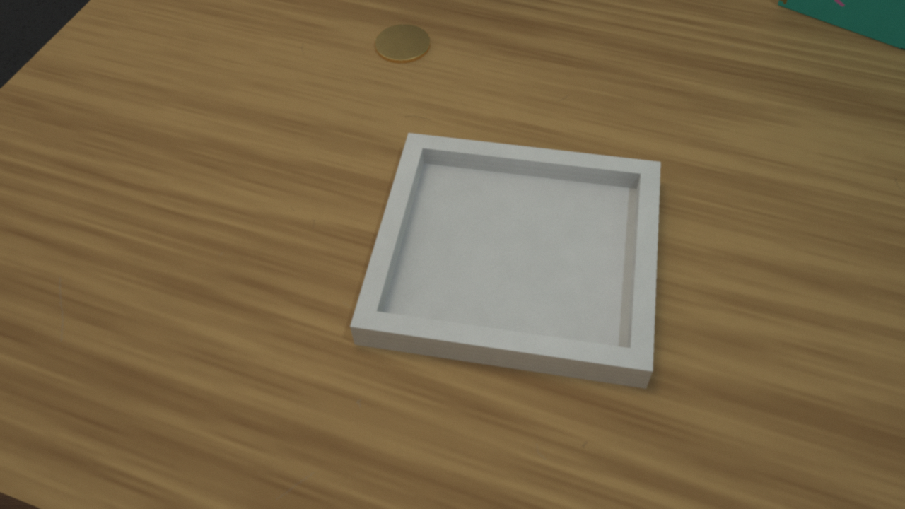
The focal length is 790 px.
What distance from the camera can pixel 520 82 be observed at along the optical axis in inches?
12.66

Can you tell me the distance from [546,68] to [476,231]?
9.2 centimetres

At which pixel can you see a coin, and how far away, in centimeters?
[402,43], 33.5 centimeters

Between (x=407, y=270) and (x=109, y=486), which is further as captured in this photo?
(x=407, y=270)

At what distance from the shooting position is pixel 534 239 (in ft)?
0.89

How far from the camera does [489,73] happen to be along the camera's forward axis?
1.067 ft

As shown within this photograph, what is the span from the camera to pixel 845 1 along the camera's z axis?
0.33 metres

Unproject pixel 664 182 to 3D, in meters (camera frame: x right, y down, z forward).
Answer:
(0.077, -0.026, 0.288)

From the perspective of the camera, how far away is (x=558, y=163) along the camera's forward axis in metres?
0.28

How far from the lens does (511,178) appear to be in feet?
0.94

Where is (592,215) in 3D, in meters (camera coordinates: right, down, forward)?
(0.049, -0.013, 0.275)

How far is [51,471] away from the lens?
0.23 metres

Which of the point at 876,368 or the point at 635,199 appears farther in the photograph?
the point at 635,199

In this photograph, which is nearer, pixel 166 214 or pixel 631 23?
pixel 166 214

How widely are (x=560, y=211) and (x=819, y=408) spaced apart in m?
0.10

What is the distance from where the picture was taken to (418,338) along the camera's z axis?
0.24 m

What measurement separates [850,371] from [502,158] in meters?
0.13

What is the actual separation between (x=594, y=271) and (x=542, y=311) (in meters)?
0.02
